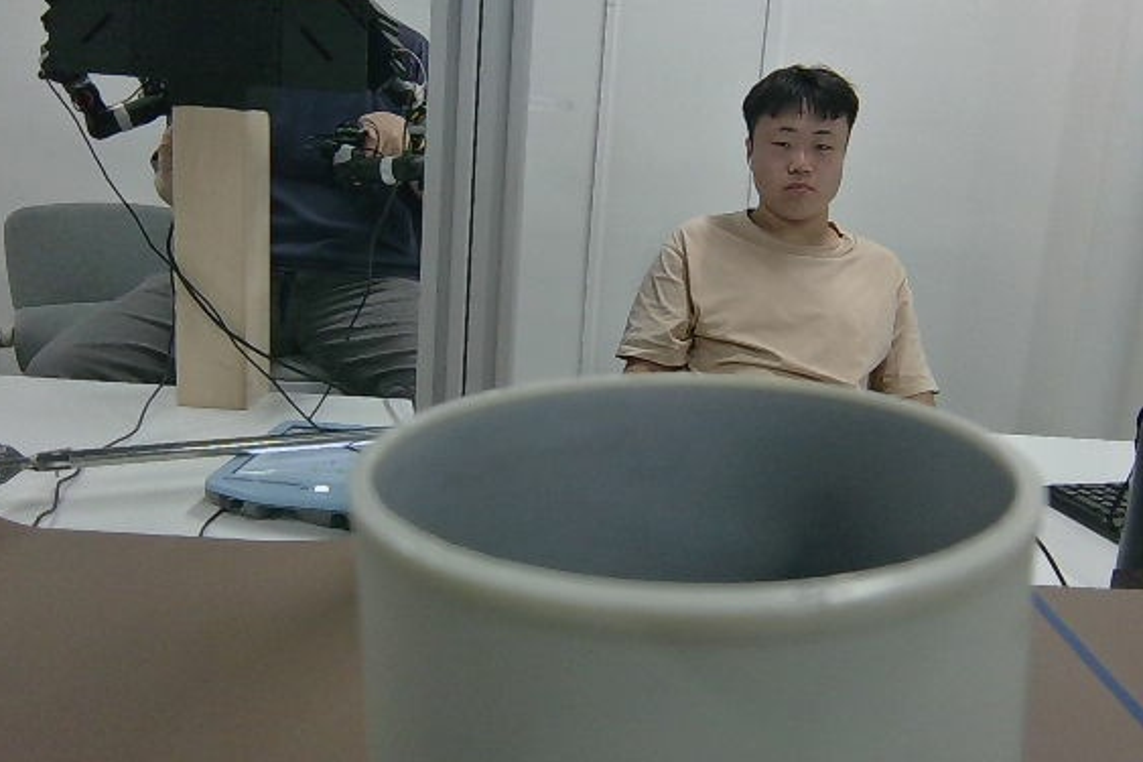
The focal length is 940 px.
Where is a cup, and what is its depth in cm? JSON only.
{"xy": [829, 553], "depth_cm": 14.8}
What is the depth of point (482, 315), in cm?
60.2
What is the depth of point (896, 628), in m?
0.090
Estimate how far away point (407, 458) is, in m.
0.132
